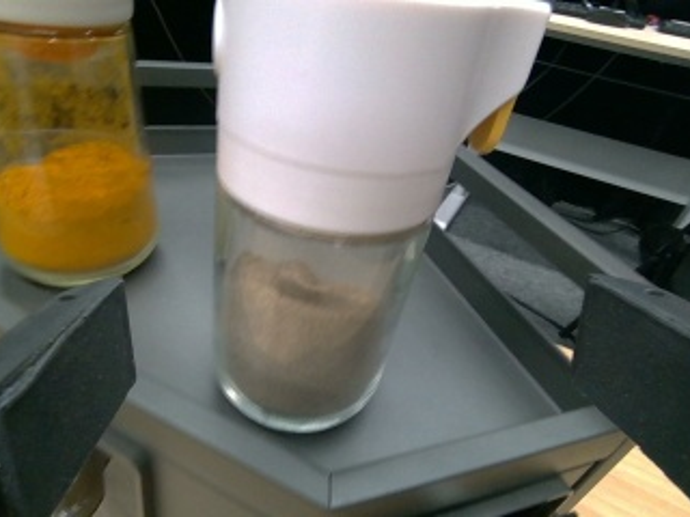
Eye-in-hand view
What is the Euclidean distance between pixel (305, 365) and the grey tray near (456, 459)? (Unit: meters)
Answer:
0.049 m.
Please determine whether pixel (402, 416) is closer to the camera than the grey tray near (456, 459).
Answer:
No.
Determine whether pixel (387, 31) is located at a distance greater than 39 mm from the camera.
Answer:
Yes.
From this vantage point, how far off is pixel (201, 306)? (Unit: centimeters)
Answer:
18.9 cm.
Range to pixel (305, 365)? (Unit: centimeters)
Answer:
14.0 cm.
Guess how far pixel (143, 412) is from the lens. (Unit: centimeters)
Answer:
11.6 cm.
